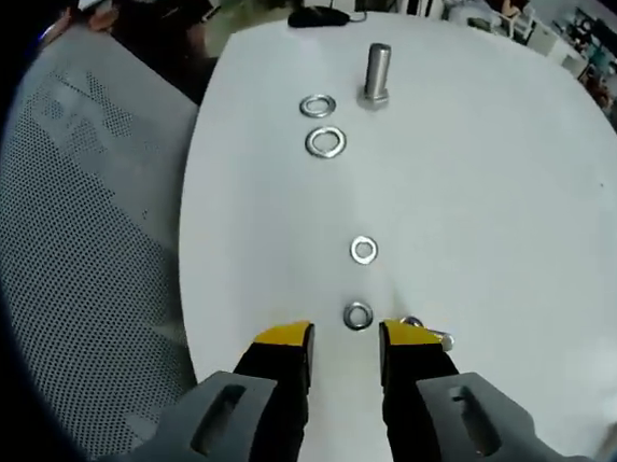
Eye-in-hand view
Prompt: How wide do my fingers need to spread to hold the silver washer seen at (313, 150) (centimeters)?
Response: 3.4cm

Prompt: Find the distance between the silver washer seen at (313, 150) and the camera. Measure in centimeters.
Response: 18.5cm

